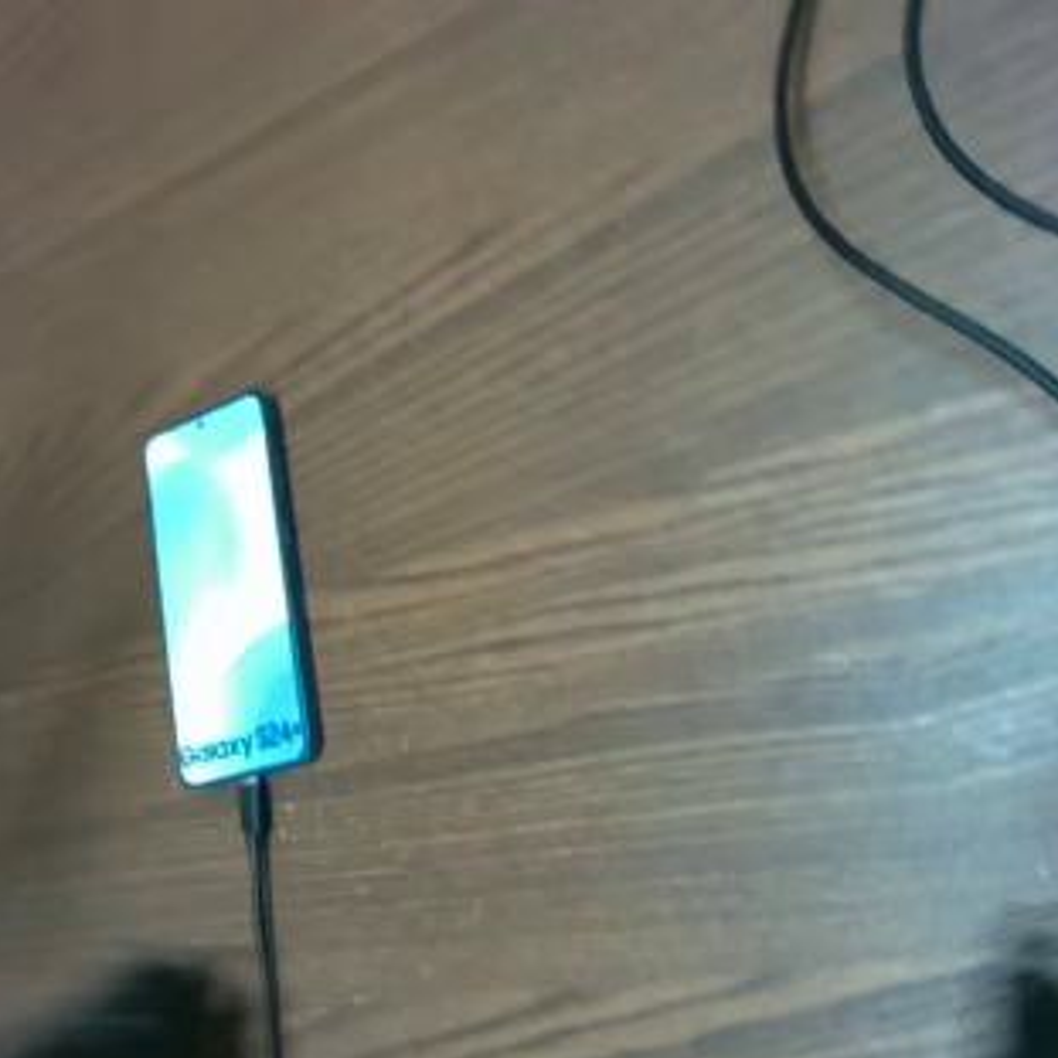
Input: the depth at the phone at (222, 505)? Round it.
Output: 47 cm
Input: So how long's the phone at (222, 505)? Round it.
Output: 16 cm
